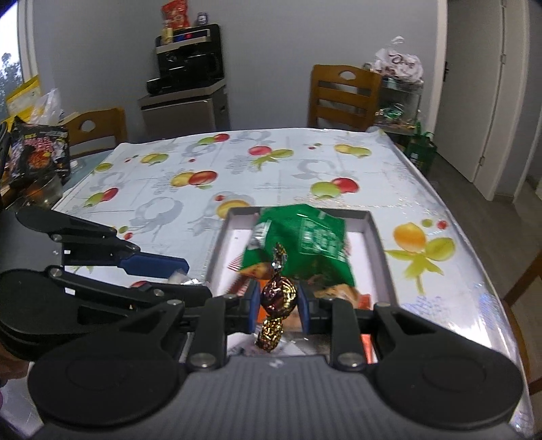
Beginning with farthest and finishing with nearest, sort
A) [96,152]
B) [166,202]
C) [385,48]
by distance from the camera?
[385,48], [96,152], [166,202]

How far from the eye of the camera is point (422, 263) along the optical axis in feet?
0.971

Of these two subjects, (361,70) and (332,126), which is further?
(332,126)

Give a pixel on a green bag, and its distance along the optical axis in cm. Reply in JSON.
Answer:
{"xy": [305, 237], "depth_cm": 25.1}

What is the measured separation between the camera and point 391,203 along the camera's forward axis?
40.1 centimetres

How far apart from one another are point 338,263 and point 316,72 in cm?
138.8

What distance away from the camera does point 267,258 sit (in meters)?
0.260

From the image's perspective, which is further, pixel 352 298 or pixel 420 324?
pixel 352 298

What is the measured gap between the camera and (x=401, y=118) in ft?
4.121

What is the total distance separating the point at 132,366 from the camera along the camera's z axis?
0.047 meters

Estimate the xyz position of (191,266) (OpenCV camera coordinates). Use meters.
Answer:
(-0.112, 0.055, 0.320)

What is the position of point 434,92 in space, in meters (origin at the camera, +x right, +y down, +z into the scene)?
(1.054, -0.884, 1.249)

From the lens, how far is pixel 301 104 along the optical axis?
1.444 metres

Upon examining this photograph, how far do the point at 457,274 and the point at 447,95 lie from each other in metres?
2.800

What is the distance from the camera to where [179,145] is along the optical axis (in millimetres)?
654

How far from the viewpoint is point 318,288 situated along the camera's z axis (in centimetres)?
25.6

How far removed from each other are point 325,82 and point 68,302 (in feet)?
5.114

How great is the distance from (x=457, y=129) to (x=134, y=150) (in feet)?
9.262

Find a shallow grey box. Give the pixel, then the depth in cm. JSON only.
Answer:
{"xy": [376, 237], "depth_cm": 29.6}

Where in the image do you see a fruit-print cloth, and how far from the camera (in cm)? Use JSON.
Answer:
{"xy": [237, 169], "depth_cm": 51.4}

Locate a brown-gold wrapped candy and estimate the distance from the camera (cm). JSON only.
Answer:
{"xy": [279, 294], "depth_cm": 13.8}
